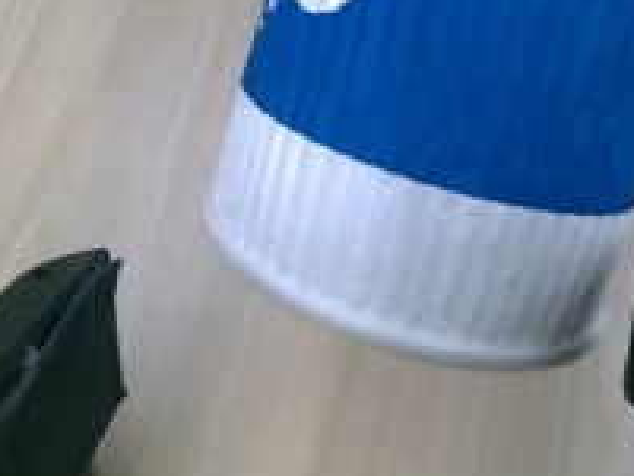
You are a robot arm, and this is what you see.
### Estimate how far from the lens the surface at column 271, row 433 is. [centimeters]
21.0 cm

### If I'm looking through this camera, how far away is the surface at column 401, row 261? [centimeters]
9.6 cm

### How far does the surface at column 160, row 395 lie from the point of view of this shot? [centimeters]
21.3 cm

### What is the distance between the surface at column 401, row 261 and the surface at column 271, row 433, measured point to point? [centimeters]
13.0 cm

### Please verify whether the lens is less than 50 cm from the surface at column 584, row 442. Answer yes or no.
yes

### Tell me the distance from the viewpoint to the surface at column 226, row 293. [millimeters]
220 mm

